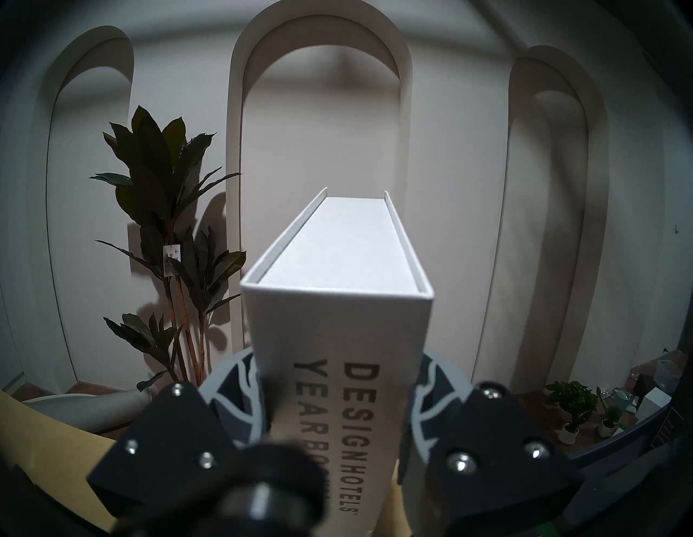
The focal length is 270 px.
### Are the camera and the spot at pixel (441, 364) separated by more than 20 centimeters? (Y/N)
N

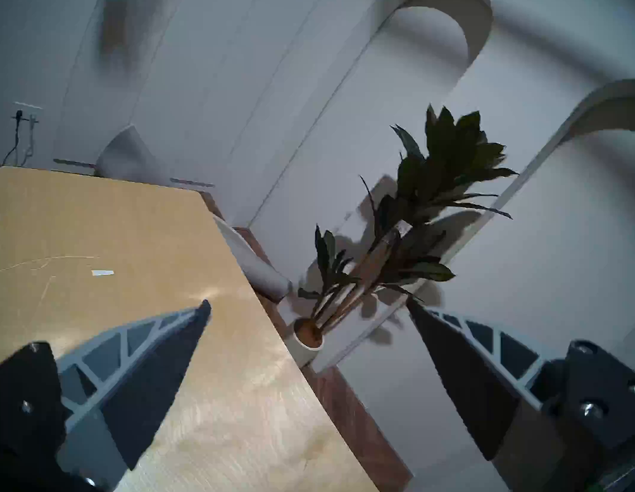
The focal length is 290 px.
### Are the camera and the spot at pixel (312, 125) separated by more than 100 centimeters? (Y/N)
Y

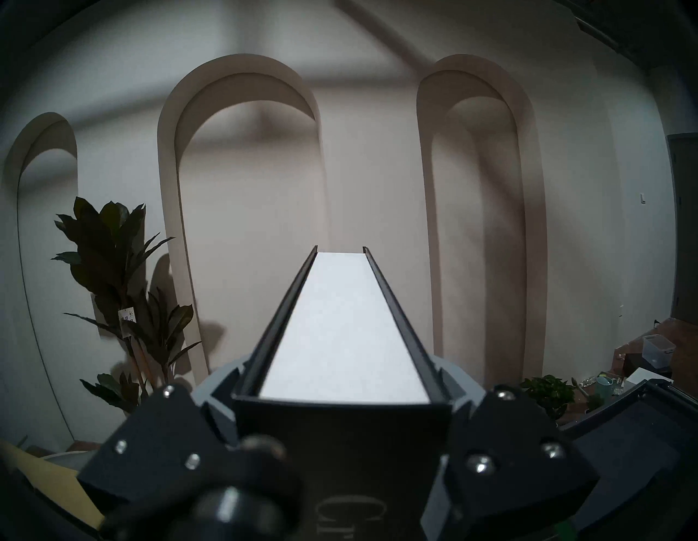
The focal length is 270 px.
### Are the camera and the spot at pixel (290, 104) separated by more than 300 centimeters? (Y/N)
N

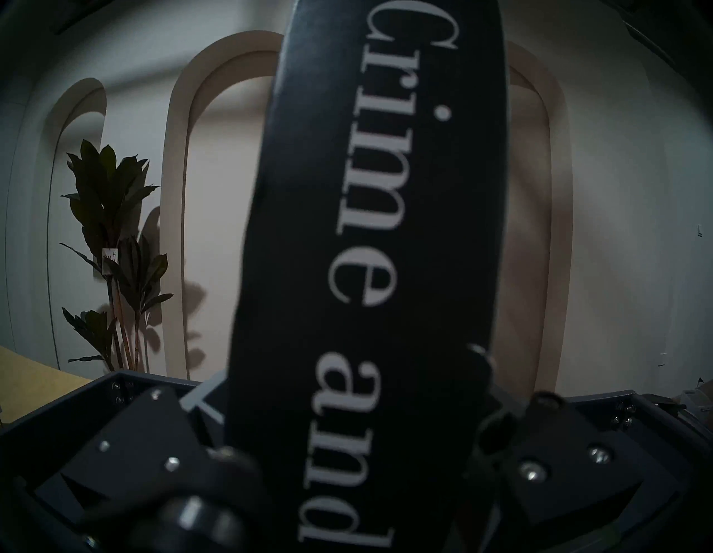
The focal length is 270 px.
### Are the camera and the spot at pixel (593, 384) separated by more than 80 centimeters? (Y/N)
Y

